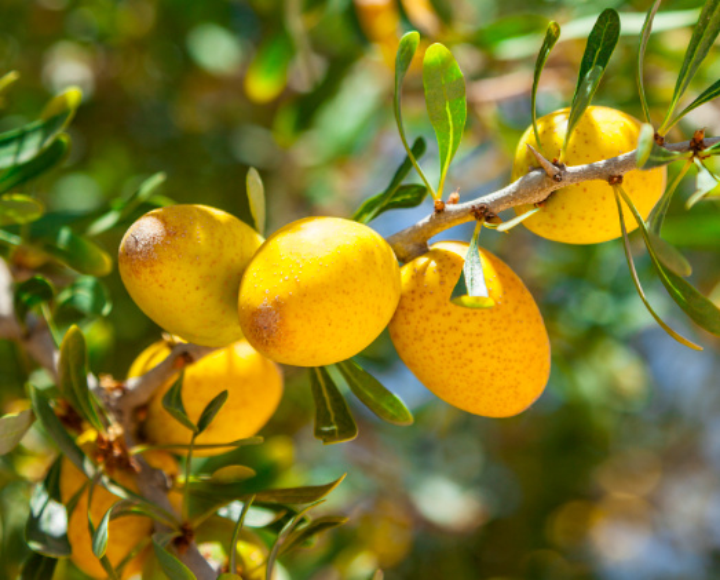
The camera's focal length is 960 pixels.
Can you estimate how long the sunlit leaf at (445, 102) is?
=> 0.025 metres.
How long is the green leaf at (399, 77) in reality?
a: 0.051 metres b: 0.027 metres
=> b: 0.027 metres
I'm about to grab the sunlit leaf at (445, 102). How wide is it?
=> 0.006 metres.
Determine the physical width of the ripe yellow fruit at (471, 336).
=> 0.023 metres.
